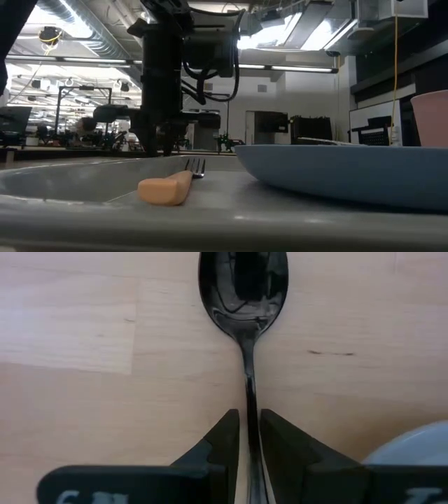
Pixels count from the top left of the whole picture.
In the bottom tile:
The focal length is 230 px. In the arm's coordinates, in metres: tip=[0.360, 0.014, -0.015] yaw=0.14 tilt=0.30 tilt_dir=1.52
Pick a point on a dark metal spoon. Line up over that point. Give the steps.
Dark metal spoon: pixel (243, 287)
Going straight down, the gripper lands at: (247, 419)
Gap right in the image ≈ -0.004 m
Gap up in the image ≈ 0.057 m
Image right, in the arm's axes = (cos(yaw), sin(yaw)) = (cos(0.14), sin(0.14)) = (0.990, 0.140)
Image up, in the arm's axes = (-sin(yaw), cos(yaw)) = (-0.140, 0.990)
Move = gap right · image right + gap up · image up = -0.004 · (0.990, 0.140) + 0.057 · (-0.140, 0.990) = (-0.012, 0.056) m
Target = tip + move = (0.360, 0.014) + (-0.012, 0.056) = (0.348, 0.070) m
Length of the move = √((-0.012)² + 0.056²) = 0.057 m
Lined up before the move (within 0.02 m)? 0.057 ≥ 0.02, so no
